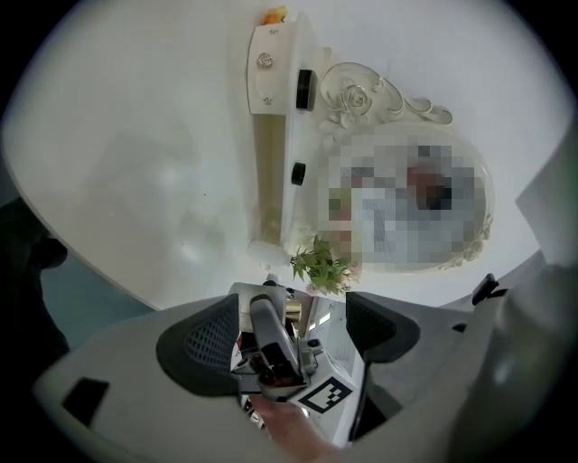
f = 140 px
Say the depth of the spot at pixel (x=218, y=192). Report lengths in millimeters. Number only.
198

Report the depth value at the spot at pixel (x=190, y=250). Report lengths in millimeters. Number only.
174

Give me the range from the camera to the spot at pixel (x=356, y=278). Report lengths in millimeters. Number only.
313

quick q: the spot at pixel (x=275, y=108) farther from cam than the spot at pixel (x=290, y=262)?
No.

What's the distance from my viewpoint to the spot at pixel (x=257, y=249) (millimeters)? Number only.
358

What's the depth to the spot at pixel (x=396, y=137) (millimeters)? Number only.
219

